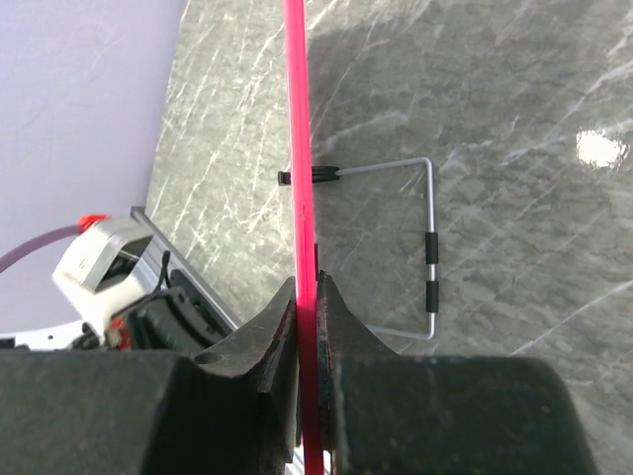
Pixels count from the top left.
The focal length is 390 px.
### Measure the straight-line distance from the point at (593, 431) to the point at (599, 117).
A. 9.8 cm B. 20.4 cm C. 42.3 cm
B. 20.4 cm

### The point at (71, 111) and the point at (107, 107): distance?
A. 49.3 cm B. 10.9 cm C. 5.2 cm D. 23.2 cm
C. 5.2 cm

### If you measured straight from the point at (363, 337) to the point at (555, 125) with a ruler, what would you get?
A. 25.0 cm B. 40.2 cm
A. 25.0 cm

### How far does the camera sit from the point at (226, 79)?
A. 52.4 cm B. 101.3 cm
A. 52.4 cm

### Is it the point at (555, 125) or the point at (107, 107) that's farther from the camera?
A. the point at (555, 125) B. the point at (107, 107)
B. the point at (107, 107)

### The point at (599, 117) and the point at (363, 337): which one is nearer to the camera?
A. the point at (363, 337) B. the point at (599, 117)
A. the point at (363, 337)

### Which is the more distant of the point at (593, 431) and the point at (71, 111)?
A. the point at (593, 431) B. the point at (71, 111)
B. the point at (71, 111)

